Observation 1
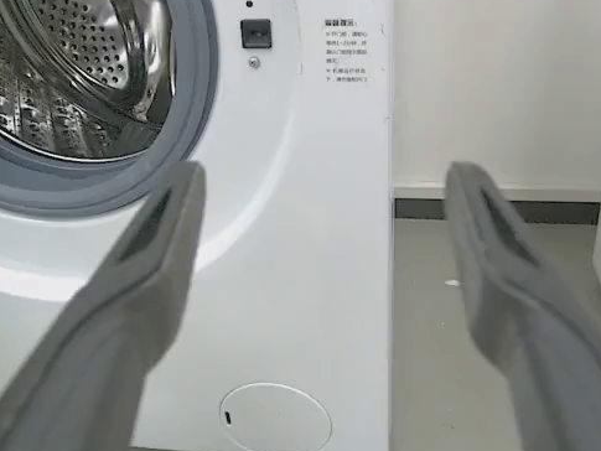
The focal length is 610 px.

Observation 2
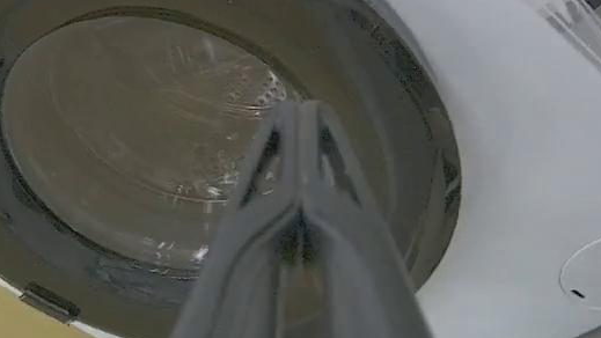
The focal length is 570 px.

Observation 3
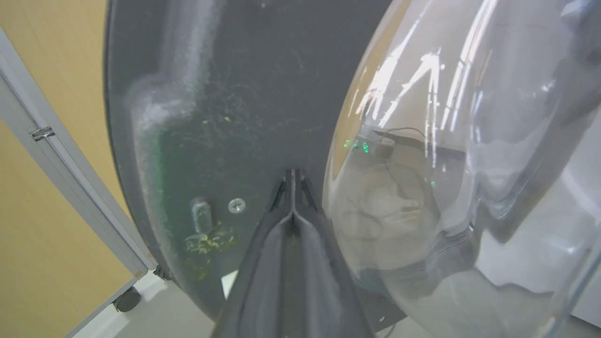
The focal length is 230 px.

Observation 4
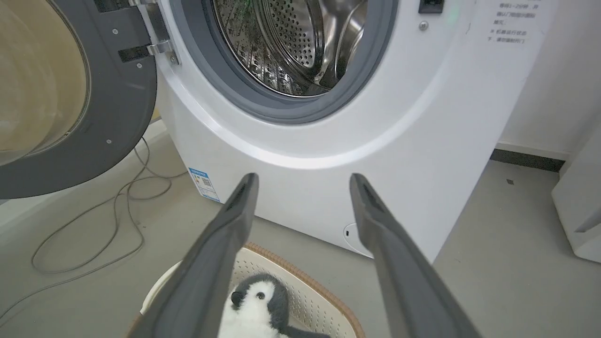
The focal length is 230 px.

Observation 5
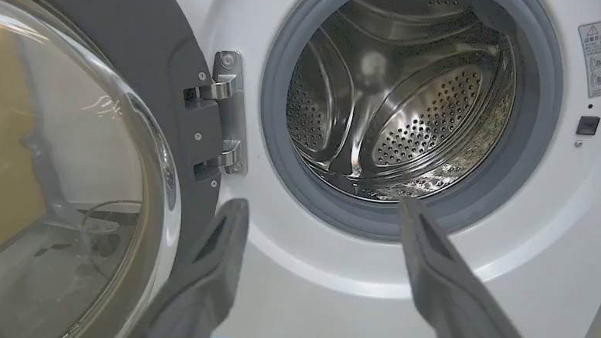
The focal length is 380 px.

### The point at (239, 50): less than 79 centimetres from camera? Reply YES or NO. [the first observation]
YES

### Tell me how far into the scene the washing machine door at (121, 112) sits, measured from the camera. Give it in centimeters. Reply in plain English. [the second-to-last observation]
Estimated at 39.8 centimetres.

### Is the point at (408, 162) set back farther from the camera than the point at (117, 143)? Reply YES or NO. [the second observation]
NO

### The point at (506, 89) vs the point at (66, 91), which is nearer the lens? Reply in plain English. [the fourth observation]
The point at (506, 89) sits closer.

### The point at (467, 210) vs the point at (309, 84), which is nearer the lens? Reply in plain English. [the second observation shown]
Should be the point at (309, 84).

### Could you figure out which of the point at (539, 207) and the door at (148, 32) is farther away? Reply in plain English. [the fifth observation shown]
The more distant is the point at (539, 207).

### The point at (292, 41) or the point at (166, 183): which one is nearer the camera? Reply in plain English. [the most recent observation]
Looks like the point at (166, 183).

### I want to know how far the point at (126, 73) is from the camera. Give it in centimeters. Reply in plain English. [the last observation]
30.8 centimetres or so.

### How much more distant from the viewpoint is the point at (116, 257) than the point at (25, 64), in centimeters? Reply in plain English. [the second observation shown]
14.4 centimetres.

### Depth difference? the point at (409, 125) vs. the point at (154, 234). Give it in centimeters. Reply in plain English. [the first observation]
The point at (409, 125) is 87.2 centimetres farther back.

